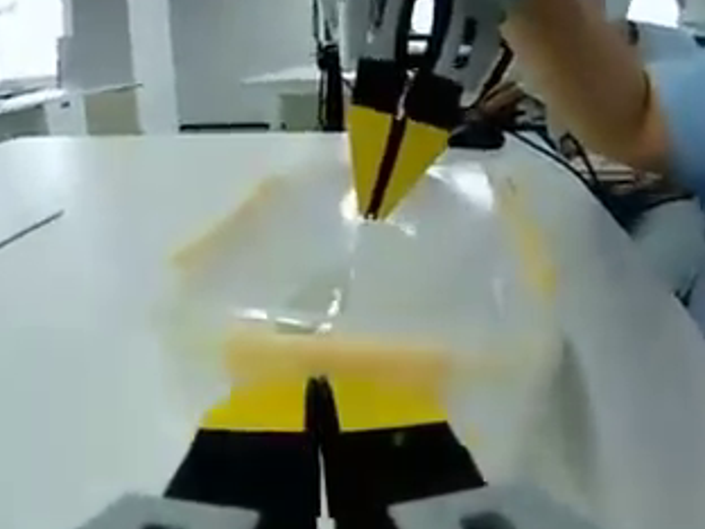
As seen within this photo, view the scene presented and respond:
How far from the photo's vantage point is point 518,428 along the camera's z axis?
0.20 metres

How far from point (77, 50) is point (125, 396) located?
4.55m

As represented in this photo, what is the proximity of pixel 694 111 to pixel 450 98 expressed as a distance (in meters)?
0.27

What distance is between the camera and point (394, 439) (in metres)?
0.08

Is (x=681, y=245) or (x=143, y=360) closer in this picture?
(x=143, y=360)

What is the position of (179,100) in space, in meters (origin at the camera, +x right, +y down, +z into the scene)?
(-1.809, -1.663, 4.527)

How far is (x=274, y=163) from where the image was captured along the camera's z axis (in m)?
0.63

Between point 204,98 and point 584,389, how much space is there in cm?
489.9

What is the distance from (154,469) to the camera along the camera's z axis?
0.18 metres

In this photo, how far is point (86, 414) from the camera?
7.88 inches

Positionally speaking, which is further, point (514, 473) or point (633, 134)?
point (633, 134)

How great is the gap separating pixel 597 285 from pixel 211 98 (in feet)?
15.73

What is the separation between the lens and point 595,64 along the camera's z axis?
295 millimetres

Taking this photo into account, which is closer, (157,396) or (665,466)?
(665,466)

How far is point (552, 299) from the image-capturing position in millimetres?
288

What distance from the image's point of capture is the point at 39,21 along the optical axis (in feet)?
12.90

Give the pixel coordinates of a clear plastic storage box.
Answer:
[337,281]

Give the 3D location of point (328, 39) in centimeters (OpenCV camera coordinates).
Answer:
(-4.3, -43.2, 85.0)
